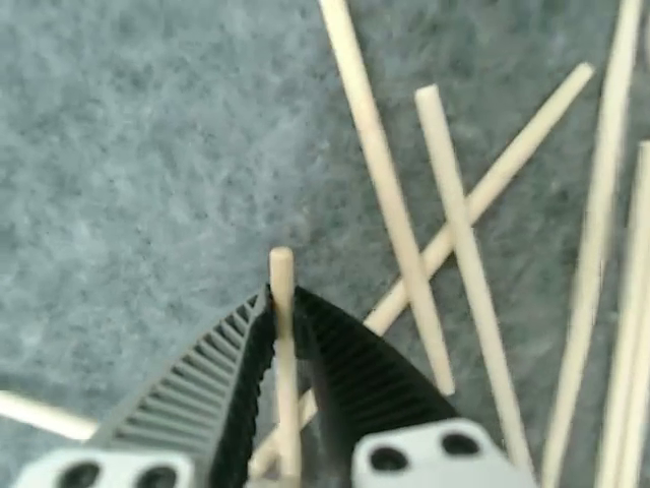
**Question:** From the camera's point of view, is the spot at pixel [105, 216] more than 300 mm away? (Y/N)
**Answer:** N

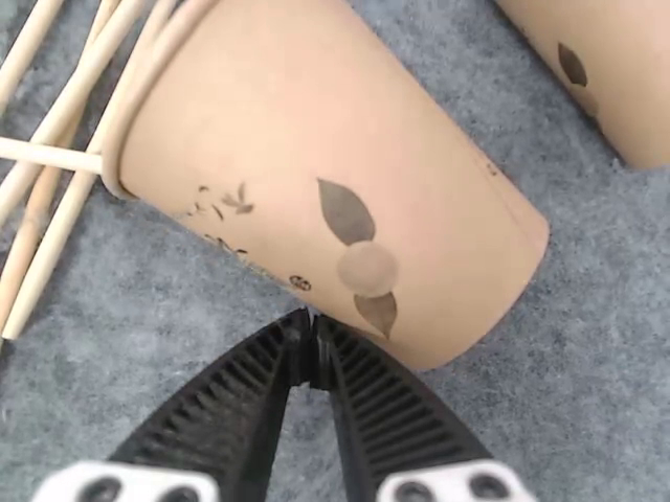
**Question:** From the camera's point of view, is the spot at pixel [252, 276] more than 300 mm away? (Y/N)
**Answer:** N

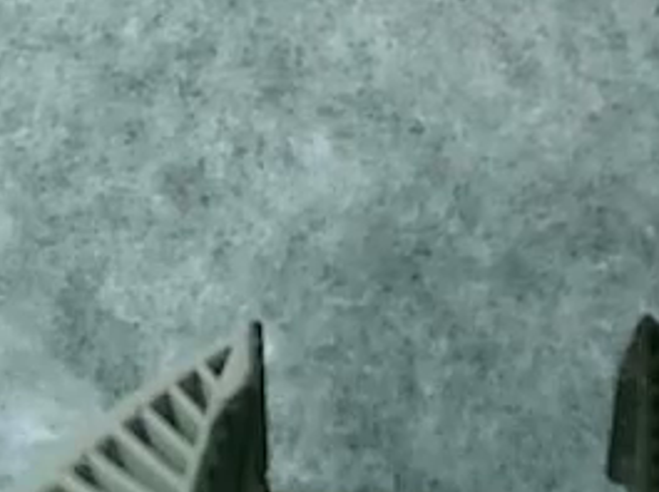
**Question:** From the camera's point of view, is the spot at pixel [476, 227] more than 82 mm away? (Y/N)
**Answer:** Y

